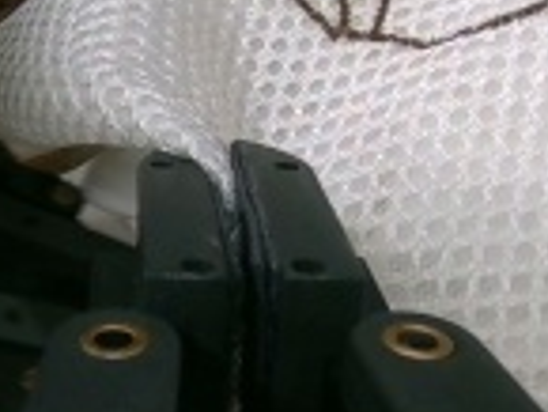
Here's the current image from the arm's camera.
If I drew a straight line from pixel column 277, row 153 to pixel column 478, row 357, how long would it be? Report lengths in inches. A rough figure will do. 2 in
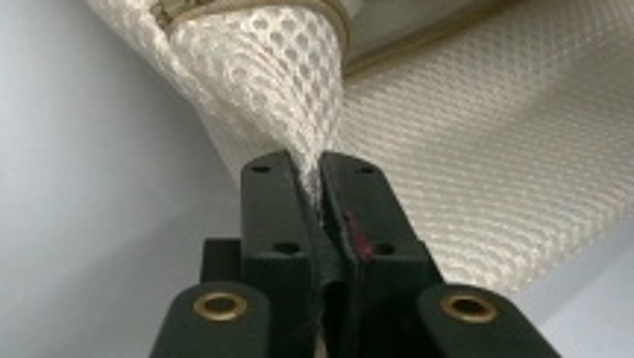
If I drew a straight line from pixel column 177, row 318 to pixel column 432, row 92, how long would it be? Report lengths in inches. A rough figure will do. 5 in
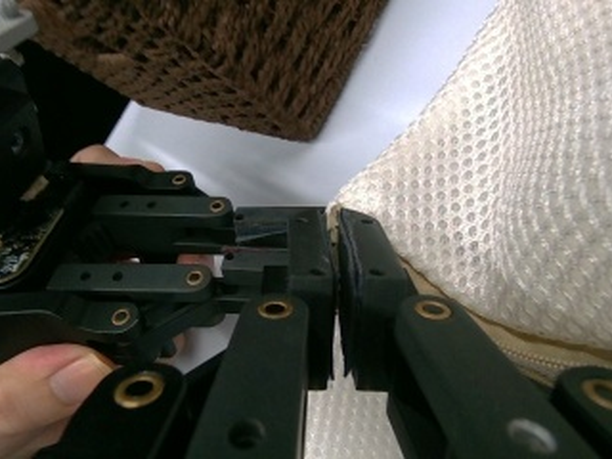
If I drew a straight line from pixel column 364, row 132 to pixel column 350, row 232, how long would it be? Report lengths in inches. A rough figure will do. 4 in
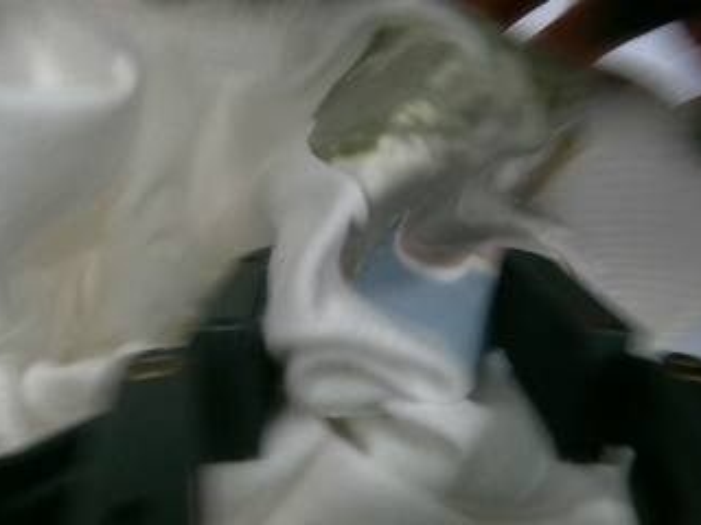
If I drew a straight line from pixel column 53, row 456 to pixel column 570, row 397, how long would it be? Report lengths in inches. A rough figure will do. 3 in
